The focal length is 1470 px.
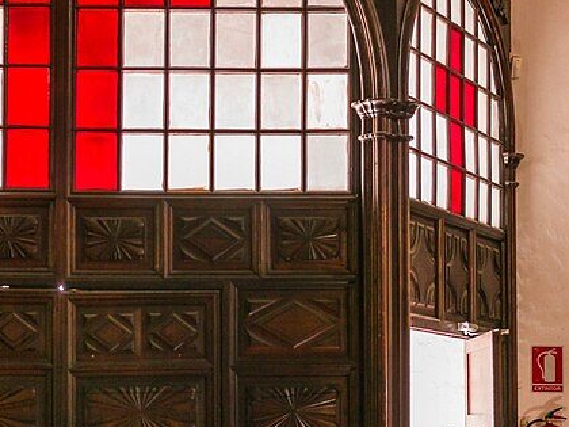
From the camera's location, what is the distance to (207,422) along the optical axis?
768cm

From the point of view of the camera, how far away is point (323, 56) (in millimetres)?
8024

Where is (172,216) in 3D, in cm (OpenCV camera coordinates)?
(-59, 1, 778)

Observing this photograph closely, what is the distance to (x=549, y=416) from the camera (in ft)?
30.6

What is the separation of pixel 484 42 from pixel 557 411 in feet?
7.73

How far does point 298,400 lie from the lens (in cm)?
775

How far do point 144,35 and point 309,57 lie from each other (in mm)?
901

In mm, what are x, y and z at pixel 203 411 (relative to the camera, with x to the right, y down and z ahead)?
(-423, 1042, 7682)

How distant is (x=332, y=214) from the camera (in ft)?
25.9

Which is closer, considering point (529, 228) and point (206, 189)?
point (206, 189)

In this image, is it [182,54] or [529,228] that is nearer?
[182,54]

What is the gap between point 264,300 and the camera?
780cm

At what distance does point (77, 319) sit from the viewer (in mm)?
7655

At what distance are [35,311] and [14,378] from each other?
37 cm

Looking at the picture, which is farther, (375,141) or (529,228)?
(529,228)

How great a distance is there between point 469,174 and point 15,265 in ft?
9.48

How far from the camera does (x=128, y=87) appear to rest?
783 centimetres

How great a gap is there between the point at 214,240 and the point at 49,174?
0.95 meters

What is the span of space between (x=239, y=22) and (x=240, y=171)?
804mm

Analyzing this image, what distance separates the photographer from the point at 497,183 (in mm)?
9365

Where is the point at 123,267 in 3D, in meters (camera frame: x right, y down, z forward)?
(-0.85, 0.29, 7.71)
